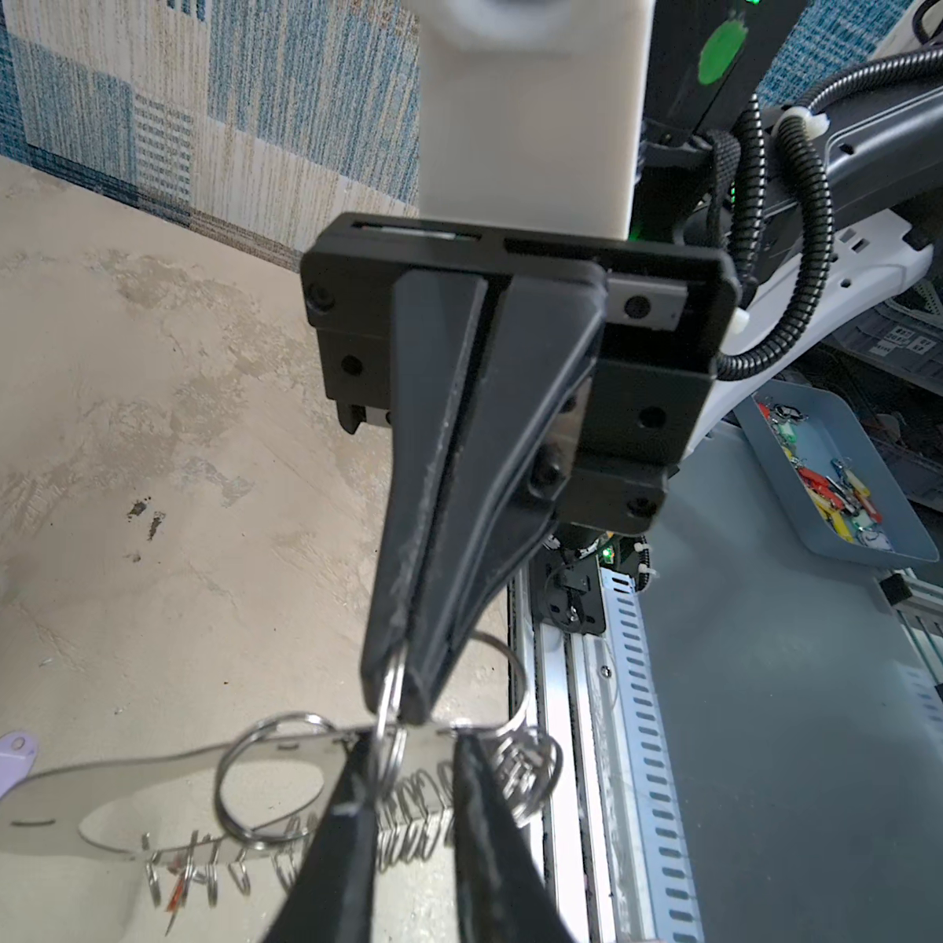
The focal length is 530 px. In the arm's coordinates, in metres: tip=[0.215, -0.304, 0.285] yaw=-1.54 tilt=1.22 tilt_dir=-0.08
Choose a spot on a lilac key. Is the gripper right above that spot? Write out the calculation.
Lilac key: pixel (6, 772)
Going straight down, the gripper lands at: (420, 755)
Offset right in the image ≈ -0.146 m
Offset up in the image ≈ 0.045 m, after correcting for the viewing angle (in raw pixels, the point is below the landing spot)
Image right, in the arm's axes = (cos(yaw), sin(yaw)) = (cos(-1.54), sin(-1.54)) = (0.031, -1.000)
Image up, in the arm's axes = (-sin(yaw), cos(yaw)) = (1.000, 0.031)
Move = offset right * image right + offset up * image up = -0.146 * (0.031, -1.000) + 0.045 * (1.000, 0.031) = (0.040, 0.147) m
New position = tip + move = (0.215, -0.304) + (0.040, 0.147) = (0.255, -0.157) m
Distance to move = sqrt(0.040^2 + 0.147^2) = 0.152 m
Lined up (within 0.02 m)? 0.152 >= 0.02, so no
